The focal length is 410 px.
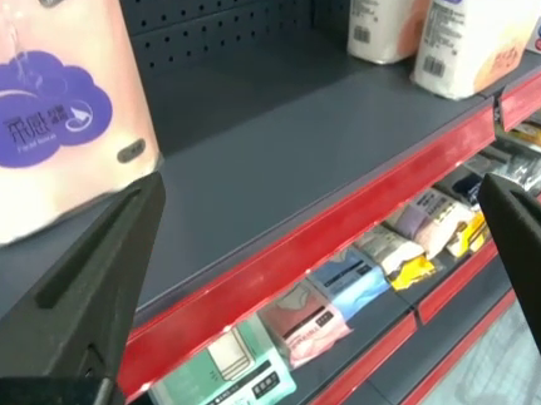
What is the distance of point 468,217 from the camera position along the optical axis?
0.77 m

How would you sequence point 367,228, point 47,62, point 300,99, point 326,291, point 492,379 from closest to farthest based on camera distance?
point 47,62 < point 367,228 < point 300,99 < point 326,291 < point 492,379

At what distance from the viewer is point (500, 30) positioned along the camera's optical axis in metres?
0.39

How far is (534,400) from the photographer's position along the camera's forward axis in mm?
1074

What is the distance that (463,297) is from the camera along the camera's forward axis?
3.740 feet

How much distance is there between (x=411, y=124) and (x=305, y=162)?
12.2 cm

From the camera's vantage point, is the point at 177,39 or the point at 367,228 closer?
the point at 367,228

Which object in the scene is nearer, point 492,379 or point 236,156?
point 236,156

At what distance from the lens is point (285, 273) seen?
31.6cm

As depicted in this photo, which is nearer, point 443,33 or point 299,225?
point 299,225

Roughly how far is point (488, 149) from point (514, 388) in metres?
0.68

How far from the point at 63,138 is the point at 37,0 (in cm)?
8.9

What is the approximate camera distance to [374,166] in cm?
35.6

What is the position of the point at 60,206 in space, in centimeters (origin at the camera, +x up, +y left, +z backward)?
(-0.3, 16.0, -32.2)

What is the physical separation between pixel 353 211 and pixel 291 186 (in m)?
0.06

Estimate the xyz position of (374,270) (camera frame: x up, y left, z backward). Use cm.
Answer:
(-12.4, -19.1, -73.5)

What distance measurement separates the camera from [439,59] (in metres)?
0.42

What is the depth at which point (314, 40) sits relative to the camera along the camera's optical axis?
0.58 metres

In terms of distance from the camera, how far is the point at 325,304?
689mm

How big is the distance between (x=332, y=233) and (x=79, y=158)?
0.20 meters

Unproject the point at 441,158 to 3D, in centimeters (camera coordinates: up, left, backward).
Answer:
(4.3, -17.0, -39.8)

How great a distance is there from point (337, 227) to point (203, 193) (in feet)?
0.38

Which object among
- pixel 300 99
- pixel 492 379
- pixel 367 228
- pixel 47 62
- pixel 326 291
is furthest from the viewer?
pixel 492 379
